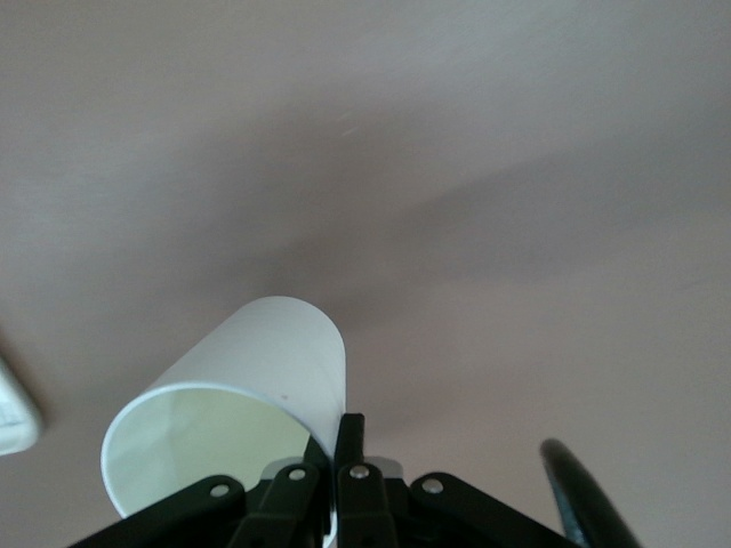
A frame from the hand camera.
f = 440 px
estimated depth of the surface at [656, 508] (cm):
36.4
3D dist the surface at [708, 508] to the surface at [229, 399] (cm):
40.6
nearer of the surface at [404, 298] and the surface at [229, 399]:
surface at [229, 399]
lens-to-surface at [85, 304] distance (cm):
32.6
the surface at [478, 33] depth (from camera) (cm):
24.2
